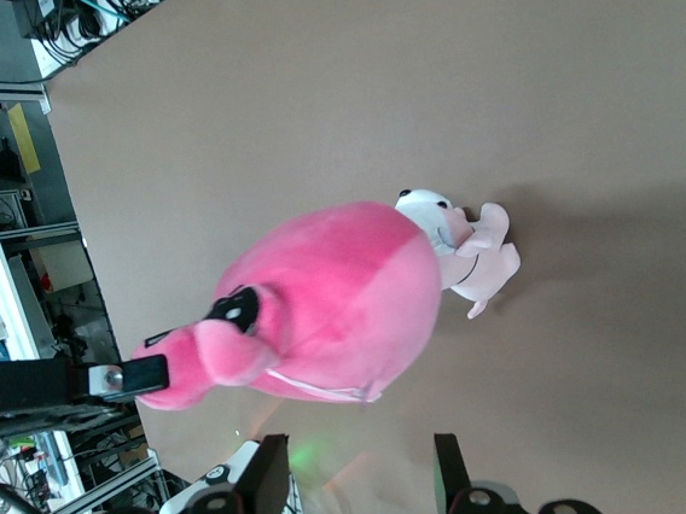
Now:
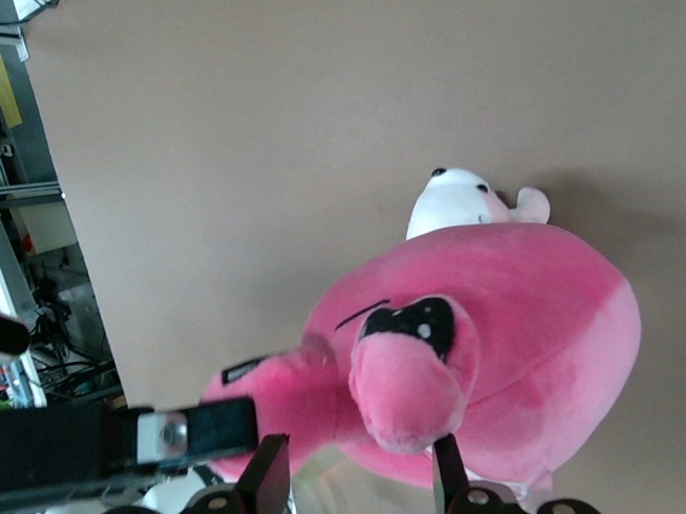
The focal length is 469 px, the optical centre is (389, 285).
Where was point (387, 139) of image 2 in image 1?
[368, 167]
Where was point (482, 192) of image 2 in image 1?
[442, 208]
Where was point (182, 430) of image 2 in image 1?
moved
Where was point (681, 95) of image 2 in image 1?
[607, 118]
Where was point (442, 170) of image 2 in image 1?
[408, 191]
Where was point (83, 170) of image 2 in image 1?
[100, 209]
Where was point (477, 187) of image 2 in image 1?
[438, 204]
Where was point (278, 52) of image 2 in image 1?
[271, 96]
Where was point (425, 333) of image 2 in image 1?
moved
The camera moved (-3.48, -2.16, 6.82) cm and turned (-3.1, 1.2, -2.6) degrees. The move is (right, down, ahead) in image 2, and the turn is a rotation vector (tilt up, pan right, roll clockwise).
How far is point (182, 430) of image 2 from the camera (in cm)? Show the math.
In image 1: it moved, so can't triangulate
Depth ≈ 18.7 cm
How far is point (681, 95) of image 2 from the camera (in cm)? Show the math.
In image 1: (607, 118)
Lens distortion: small
Without the rotation = (607, 118) rotated by (3.1, -1.2, 2.6) degrees = (607, 101)
Shift in x = 607 - 681 = -74 px
Pixels from centre = 607 - 389 = 218 px
Depth = (focal length × move right - pixels from centre × move ahead) / shift = (469 × (-3.48) - 218 × 6.82) / (-74) = (-1632.12 - 1486.76) / (-74) = -3118.88 / (-74) = 42.1 cm
